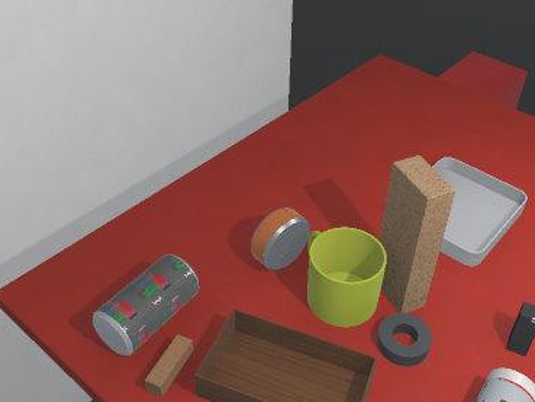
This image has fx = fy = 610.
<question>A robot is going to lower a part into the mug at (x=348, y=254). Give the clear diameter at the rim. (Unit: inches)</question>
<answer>4 inches</answer>
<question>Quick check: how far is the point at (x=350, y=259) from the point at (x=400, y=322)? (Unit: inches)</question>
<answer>4 inches</answer>
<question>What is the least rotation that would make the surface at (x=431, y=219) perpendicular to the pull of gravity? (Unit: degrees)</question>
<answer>90 deg</answer>
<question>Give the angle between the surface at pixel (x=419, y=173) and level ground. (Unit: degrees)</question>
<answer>0 deg</answer>
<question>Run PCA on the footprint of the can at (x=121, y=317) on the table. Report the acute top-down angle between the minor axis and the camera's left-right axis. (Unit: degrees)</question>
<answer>36 deg</answer>
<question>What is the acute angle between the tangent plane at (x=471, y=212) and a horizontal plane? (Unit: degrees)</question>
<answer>0 deg</answer>
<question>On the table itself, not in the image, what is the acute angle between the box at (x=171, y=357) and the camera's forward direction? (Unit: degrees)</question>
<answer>25 deg</answer>
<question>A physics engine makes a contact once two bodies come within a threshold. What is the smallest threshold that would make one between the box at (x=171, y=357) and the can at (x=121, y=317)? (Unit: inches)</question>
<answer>1 inch</answer>
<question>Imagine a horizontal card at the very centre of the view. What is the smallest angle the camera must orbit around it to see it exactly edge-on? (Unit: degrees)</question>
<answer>42 deg</answer>
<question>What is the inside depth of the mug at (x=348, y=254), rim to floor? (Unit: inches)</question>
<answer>3 inches</answer>
